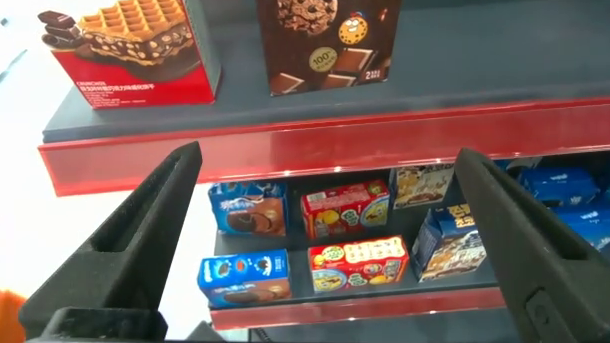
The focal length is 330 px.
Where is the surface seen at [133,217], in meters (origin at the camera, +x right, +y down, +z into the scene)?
(-0.047, 0.013, 0.089)

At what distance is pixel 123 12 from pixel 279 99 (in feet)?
0.342

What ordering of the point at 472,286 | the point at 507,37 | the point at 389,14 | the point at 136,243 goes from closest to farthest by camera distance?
the point at 136,243, the point at 389,14, the point at 507,37, the point at 472,286

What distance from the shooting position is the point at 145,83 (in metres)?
0.213

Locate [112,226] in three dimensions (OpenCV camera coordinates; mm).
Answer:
(-50, 14, 84)

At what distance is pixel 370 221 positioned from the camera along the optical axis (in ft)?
1.825

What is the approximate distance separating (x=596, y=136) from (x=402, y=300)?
345 millimetres

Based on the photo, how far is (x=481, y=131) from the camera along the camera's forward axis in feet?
0.750

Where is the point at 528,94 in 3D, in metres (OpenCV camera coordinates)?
(0.155, -0.053, 0.226)

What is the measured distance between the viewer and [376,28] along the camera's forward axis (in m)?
0.207

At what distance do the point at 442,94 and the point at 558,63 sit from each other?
10.4cm

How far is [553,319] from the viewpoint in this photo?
7.6cm

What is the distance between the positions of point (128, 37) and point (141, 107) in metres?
0.050

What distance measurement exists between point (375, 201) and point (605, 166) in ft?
1.129

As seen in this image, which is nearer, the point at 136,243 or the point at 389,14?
the point at 136,243

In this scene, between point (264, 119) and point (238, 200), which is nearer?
point (264, 119)

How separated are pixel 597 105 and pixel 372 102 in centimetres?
15.0

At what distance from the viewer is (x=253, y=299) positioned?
0.471 metres

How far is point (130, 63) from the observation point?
0.666 feet

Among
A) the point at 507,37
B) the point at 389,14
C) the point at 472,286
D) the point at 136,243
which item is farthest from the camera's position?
the point at 472,286

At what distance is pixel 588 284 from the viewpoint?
0.072 metres

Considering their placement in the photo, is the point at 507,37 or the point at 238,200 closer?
the point at 507,37

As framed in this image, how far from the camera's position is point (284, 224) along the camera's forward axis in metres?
0.556
